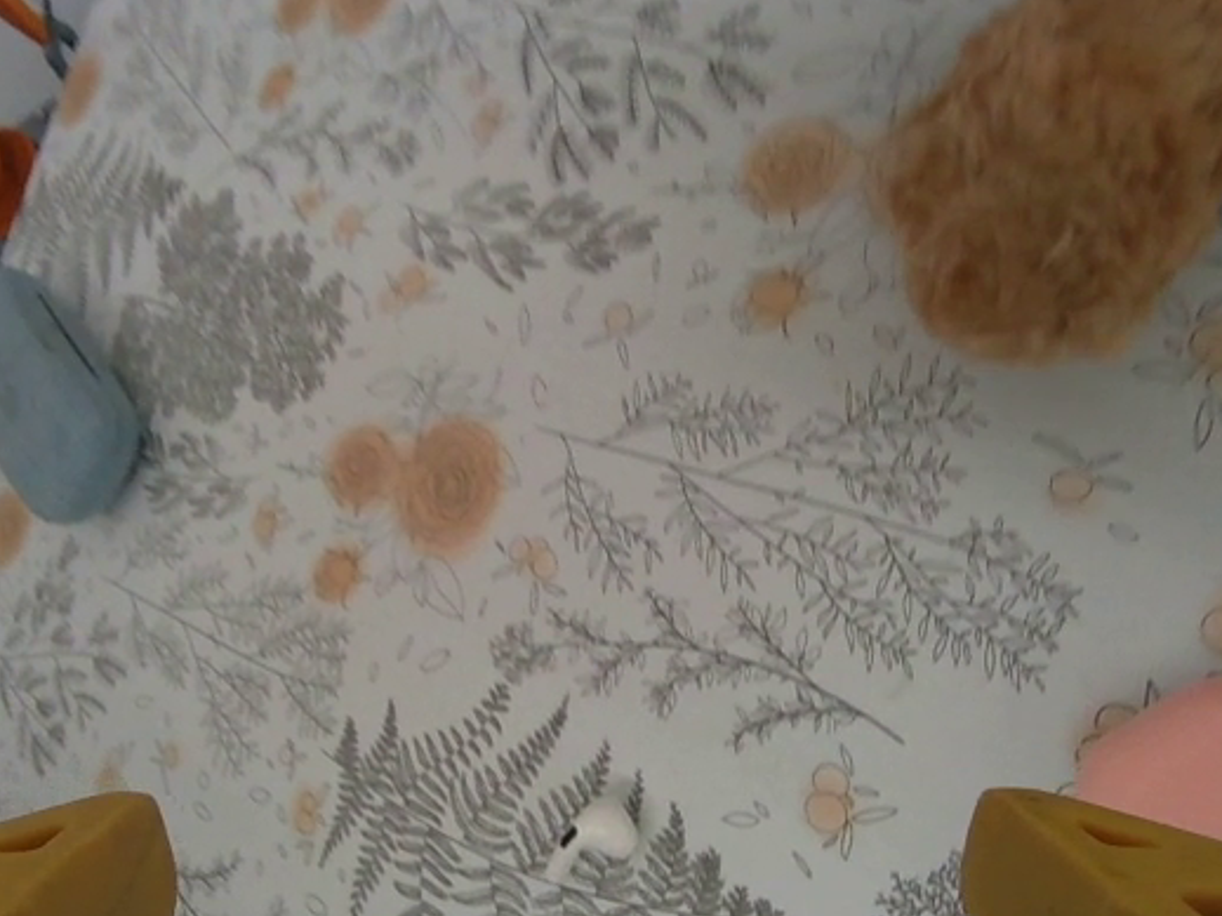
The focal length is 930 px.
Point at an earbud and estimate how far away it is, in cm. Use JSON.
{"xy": [603, 832], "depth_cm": 24.2}
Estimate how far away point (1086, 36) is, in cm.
15.9
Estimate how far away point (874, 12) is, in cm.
25.3
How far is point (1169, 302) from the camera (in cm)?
20.3
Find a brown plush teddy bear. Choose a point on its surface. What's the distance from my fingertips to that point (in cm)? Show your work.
Where the fingertips would meet: pixel (568, 840), depth ≈ 9.4 cm
Brown plush teddy bear: pixel (1048, 187), depth ≈ 15.9 cm
Forward = object depth - fingertip depth = 15.9 - 9.4 = 6.5 cm
Right of the fingertips ≈ 8.3 cm
Down from the fingertips ≈ -8.9 cm
Distance = sqrt(forward^2 + right^2 + down^2) = sqrt(6.5^2 + 8.3^2 + (-8.9)^2) = 13.8 cm
